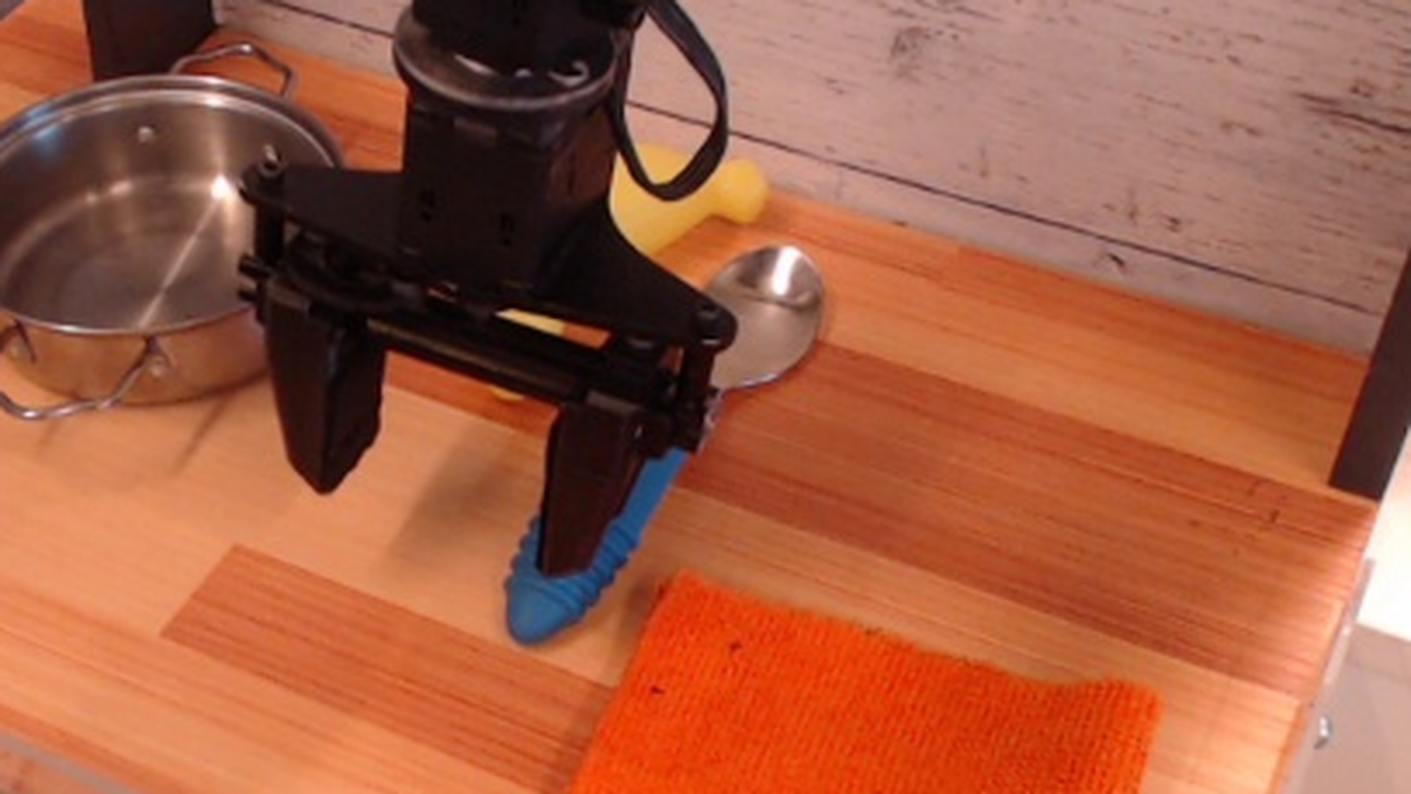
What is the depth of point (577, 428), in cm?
40.3
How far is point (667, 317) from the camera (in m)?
0.394
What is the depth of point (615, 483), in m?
0.407
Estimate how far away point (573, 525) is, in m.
0.419
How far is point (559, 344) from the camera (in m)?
0.414
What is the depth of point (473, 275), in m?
0.395
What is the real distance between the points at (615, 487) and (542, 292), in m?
0.041
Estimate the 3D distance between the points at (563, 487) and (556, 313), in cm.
3.8
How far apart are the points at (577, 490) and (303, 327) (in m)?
0.063
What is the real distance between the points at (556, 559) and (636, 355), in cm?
5.0
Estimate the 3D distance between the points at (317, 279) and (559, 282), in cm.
5.1
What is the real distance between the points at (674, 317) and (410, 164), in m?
0.057
